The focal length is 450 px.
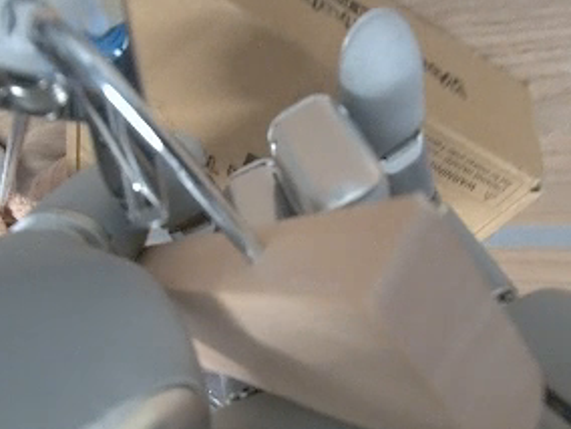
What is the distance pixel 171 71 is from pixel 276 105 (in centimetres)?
4.6

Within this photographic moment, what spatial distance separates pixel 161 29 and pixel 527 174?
0.155m

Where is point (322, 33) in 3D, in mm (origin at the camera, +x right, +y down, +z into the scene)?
(14, -63, 178)

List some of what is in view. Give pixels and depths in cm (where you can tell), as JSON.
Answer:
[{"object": "box", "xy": [310, 51], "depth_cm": 17.1}, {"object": "tan strip", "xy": [391, 325]}]

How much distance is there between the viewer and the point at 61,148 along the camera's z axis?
341 mm

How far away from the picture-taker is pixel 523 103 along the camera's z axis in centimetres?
21.8

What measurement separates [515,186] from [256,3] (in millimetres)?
123

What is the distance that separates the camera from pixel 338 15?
0.190 m

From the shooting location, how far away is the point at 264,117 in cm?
19.5

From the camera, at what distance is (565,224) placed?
0.948 ft

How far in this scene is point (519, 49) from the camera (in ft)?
0.732

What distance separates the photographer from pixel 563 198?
27.5cm

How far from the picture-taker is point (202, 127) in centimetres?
20.7

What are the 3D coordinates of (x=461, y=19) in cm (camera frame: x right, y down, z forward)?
(8.1, -8.3, 21.9)
